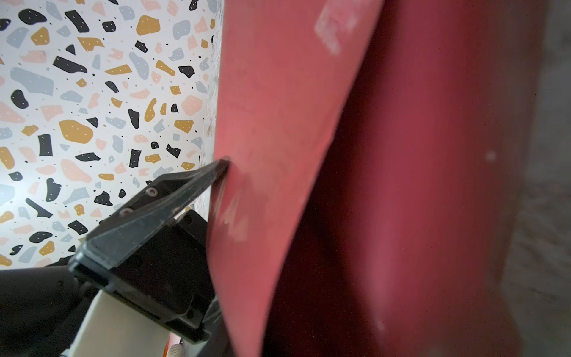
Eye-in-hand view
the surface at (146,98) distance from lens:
22.5 inches.
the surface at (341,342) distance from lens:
2.3 inches.
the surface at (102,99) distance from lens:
20.8 inches.
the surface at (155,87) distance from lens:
22.7 inches.
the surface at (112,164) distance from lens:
22.6 inches.
